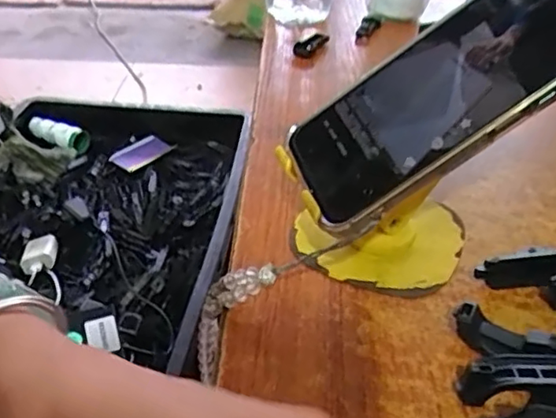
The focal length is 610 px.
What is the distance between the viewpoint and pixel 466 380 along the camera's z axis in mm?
259

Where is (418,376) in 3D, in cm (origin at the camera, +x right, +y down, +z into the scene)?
(6.2, 7.4, 27.1)

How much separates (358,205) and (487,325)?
0.276ft

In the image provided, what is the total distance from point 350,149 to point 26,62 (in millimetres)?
1871

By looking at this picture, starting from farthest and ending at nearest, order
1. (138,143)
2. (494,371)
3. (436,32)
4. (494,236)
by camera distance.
1. (138,143)
2. (494,236)
3. (436,32)
4. (494,371)

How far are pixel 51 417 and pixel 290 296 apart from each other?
0.554 ft

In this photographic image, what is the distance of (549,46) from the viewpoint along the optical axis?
0.268 m

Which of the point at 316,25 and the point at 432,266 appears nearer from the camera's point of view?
the point at 432,266

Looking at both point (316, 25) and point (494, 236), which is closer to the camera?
point (494, 236)

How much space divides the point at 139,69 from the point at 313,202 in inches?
65.95

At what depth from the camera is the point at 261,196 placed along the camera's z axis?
37.7cm

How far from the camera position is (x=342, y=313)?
0.301 m

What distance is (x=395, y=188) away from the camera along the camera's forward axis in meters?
0.267

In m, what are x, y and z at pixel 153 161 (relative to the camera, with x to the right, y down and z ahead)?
(-0.203, -0.078, 0.994)

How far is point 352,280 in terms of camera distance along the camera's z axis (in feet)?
1.046

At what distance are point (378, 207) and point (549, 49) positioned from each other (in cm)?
10.2

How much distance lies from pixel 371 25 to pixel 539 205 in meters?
0.285

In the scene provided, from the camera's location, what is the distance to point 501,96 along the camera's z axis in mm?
266

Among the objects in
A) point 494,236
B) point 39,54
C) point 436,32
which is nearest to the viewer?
point 436,32

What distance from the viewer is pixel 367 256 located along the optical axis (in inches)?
12.91

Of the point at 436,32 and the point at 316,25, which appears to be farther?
the point at 316,25

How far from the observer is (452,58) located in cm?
29.3

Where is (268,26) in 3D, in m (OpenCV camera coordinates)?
(-0.009, -0.178, 0.593)
